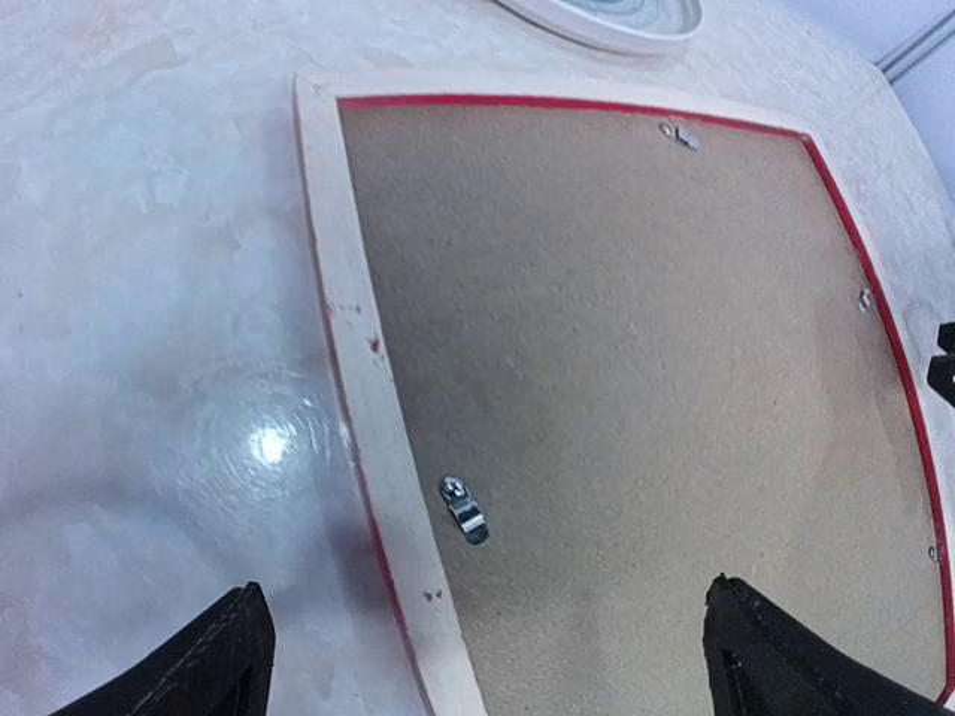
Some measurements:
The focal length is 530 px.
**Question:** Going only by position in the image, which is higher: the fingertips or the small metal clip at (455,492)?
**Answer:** the small metal clip at (455,492)

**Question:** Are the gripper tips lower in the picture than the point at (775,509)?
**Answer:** yes

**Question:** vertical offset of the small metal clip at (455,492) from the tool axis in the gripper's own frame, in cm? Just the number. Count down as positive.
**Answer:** 2.1

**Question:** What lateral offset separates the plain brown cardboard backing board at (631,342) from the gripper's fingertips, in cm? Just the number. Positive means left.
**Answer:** -5.9

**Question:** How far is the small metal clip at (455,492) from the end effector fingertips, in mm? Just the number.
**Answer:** 68

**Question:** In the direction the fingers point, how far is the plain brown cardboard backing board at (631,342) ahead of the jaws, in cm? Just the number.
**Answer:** 11.8

